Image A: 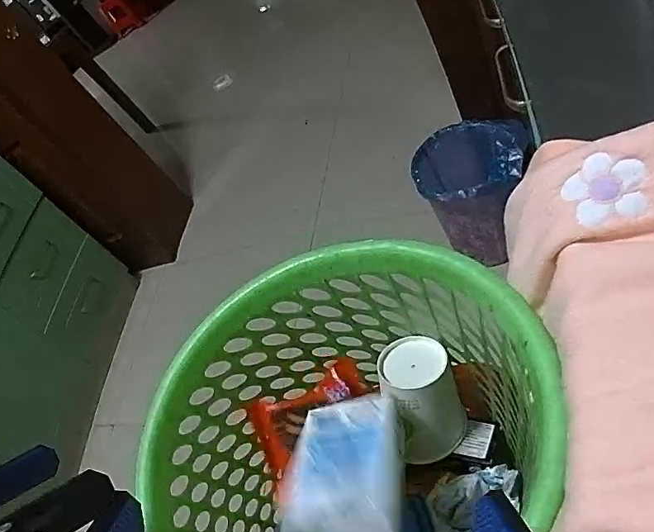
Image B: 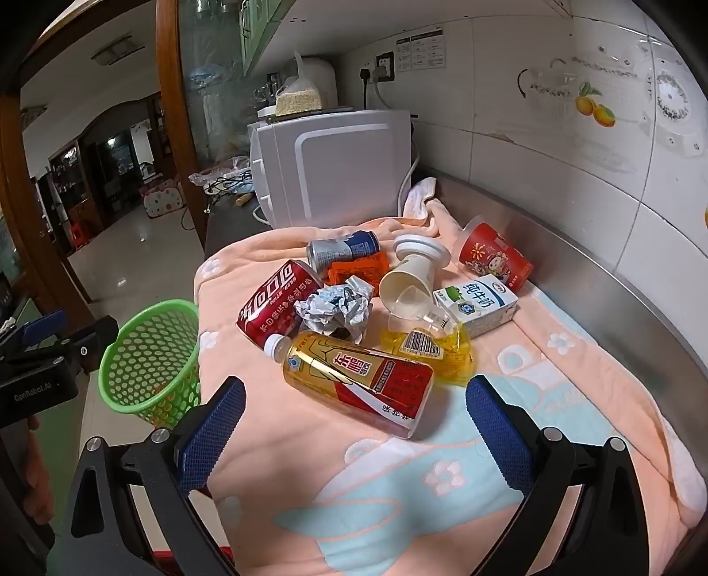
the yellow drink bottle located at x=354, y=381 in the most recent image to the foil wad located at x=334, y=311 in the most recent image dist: 8 centimetres
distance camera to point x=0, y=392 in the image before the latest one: 114 centimetres
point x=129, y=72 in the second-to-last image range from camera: 349 centimetres
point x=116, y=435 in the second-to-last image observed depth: 133 centimetres
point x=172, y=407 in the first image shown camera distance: 33 centimetres
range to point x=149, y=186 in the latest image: 372 centimetres
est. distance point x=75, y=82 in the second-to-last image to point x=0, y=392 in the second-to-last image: 96 centimetres
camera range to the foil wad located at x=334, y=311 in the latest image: 28 centimetres
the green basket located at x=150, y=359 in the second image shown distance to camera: 50 centimetres
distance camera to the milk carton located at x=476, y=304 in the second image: 32 centimetres
